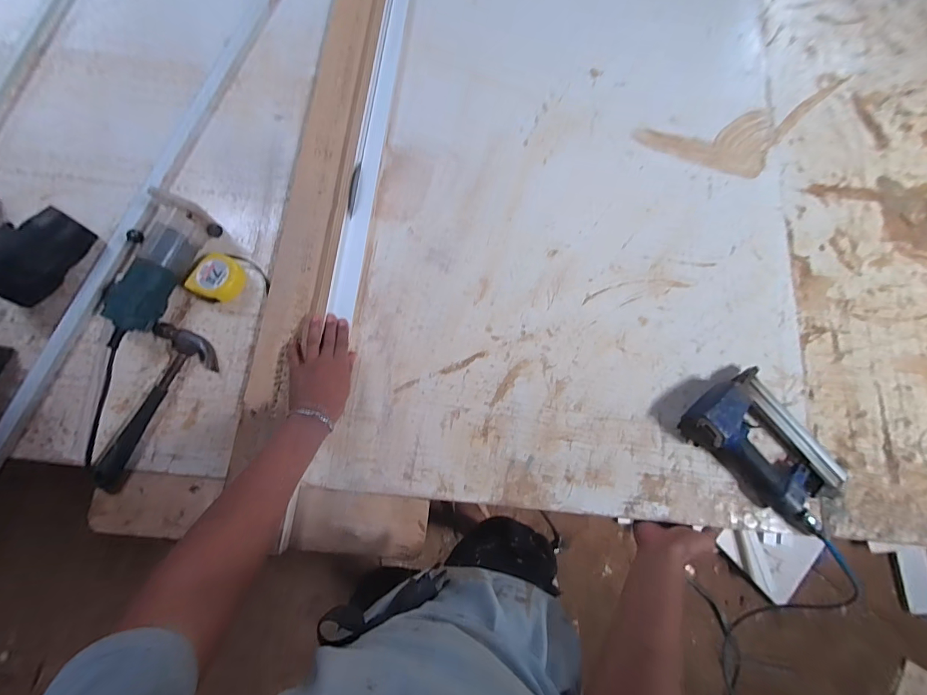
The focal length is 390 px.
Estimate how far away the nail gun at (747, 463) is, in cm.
59.6
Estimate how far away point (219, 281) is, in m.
0.626
